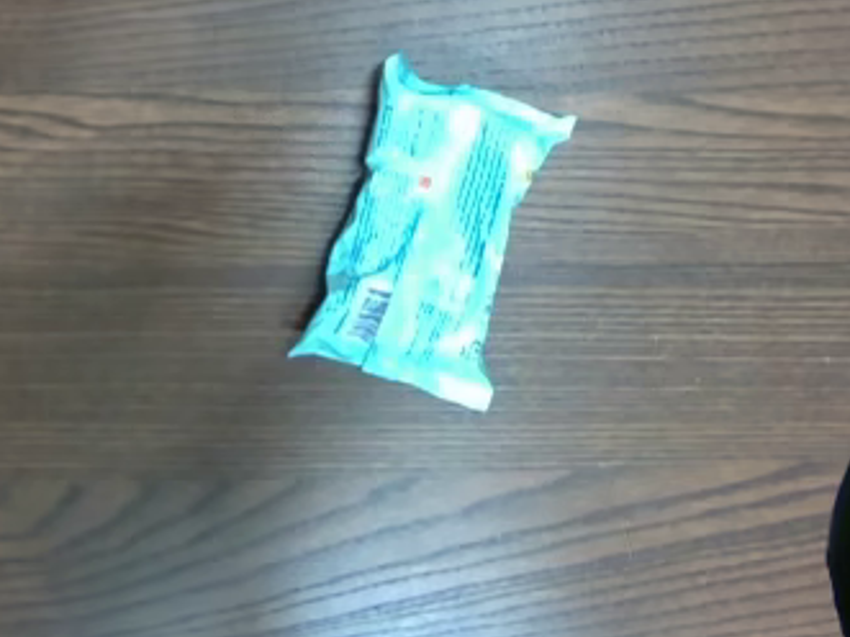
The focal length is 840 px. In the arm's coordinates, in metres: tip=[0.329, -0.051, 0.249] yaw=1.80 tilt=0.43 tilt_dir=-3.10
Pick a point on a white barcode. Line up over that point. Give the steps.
White barcode: pixel (373, 304)
Where the gripper would land: (324, 270)
Offset right in the image ≈ 0.020 m
Offset up in the image ≈ -0.012 m
Image right, in the arm's axes = (cos(yaw), sin(yaw)) = (cos(1.80), sin(1.80)) = (-0.227, 0.974)
Image up, in the arm's axes = (-sin(yaw), cos(yaw)) = (-0.974, -0.227)
Move = offset right × image right + offset up × image up = 0.020 × (-0.227, 0.974) + (-0.012) × (-0.974, -0.227) = (0.007, 0.022) m
Goal = tip + move = (0.329, -0.051) + (0.007, 0.022) = (0.336, -0.029) m
Distance to move = √(0.007² + 0.022²) = 0.023 m
Lined up before the move (within 0.02 m)? 0.023 ≥ 0.02, so no
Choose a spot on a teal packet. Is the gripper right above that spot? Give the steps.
Teal packet: pixel (460, 147)
Where the gripper would land: (324, 270)
Offset right in the image ≈ 0.053 m
Offset up in the image ≈ 0.050 m
Image right, in the arm's axes = (cos(yaw), sin(yaw)) = (cos(1.80), sin(1.80)) = (-0.227, 0.974)
Image up, in the arm's axes = (-sin(yaw), cos(yaw)) = (-0.974, -0.227)
Move = offset right × image right + offset up × image up = 0.053 × (-0.227, 0.974) + 0.050 × (-0.974, -0.227) = (-0.061, 0.040) m
Goal = tip + move = (0.329, -0.051) + (-0.061, 0.040) = (0.268, -0.011) m
Distance to move = √((-0.061)² + 0.040²) = 0.073 m
Lined up (within 0.02 m)? 0.073 ≥ 0.02, so no
